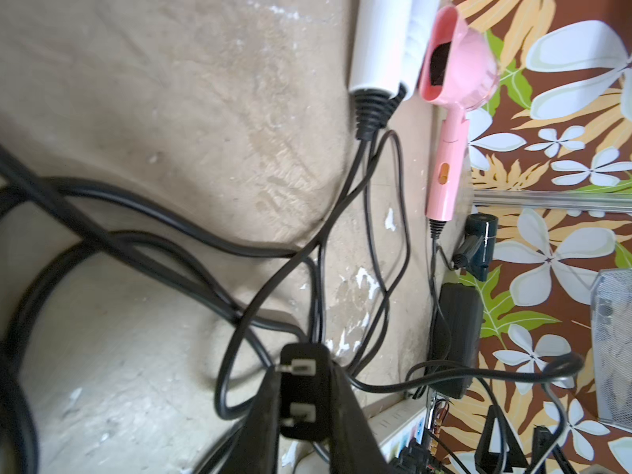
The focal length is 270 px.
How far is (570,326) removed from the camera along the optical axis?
63.8 centimetres

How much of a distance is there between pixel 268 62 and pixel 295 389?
0.441ft

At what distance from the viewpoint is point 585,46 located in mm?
416

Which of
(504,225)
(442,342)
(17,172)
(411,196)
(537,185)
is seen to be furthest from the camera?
(504,225)

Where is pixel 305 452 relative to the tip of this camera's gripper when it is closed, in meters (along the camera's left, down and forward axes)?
(0.005, 0.103, 0.105)

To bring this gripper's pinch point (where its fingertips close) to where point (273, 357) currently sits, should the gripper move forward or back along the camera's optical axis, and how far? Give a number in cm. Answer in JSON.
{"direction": "forward", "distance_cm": 6.3}

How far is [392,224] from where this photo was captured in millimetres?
287

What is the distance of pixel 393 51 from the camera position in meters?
0.168

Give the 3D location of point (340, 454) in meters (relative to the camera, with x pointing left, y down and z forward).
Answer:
(-0.006, 0.050, 0.066)

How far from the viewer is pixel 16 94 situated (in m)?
0.065

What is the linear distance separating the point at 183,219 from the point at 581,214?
95.9 cm

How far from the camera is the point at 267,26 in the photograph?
0.412 ft

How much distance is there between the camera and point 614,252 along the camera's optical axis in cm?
65.0

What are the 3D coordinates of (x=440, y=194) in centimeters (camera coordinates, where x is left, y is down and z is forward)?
(-16.6, -5.3, 36.0)

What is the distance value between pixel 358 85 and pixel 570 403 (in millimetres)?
788

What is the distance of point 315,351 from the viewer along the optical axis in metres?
0.090

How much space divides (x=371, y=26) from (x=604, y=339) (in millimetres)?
735

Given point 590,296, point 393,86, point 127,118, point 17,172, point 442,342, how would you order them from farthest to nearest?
point 590,296 > point 442,342 > point 393,86 > point 127,118 > point 17,172

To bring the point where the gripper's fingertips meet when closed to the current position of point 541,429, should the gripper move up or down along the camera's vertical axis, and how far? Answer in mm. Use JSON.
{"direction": "down", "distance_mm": 162}

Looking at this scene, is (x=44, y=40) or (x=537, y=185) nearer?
(x=44, y=40)

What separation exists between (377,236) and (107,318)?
0.219 metres

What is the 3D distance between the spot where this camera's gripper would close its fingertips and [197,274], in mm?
59

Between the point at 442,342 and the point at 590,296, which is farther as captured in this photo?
the point at 590,296

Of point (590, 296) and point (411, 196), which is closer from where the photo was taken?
point (411, 196)

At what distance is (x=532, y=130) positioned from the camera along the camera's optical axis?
1.901ft

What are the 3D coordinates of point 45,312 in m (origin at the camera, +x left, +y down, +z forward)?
(0.079, 0.021, 0.075)

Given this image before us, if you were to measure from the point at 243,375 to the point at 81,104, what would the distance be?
0.129 meters
